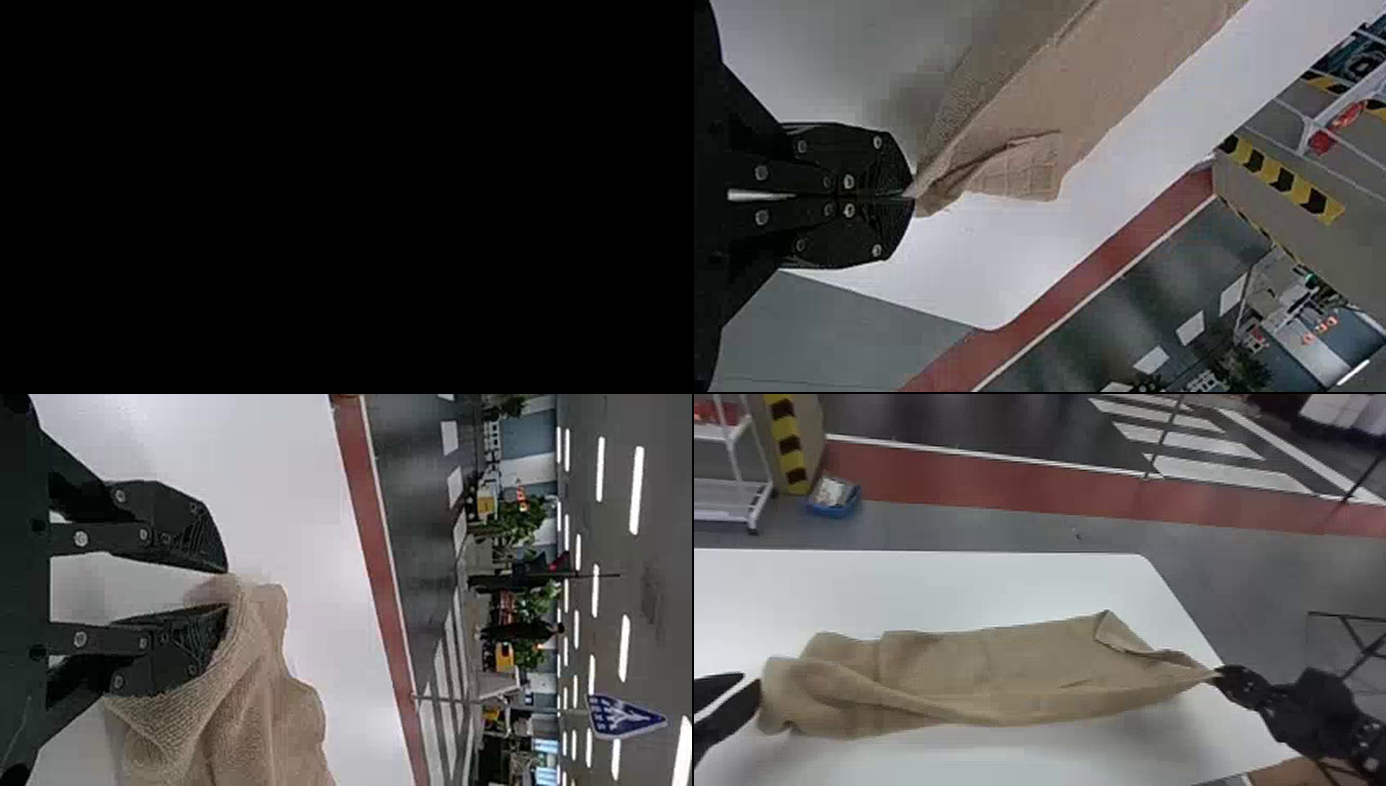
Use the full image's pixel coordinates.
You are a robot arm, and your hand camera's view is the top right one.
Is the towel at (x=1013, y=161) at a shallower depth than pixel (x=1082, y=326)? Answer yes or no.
Yes

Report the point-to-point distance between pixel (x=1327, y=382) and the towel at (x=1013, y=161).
Approx. 1361cm

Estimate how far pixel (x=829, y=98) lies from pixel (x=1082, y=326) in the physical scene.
Approx. 346cm

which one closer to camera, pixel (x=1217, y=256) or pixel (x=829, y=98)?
Pixel (x=829, y=98)

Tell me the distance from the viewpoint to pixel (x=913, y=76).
Approx. 29cm

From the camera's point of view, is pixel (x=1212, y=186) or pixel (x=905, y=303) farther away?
Pixel (x=1212, y=186)

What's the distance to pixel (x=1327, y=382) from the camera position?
Approx. 1019cm

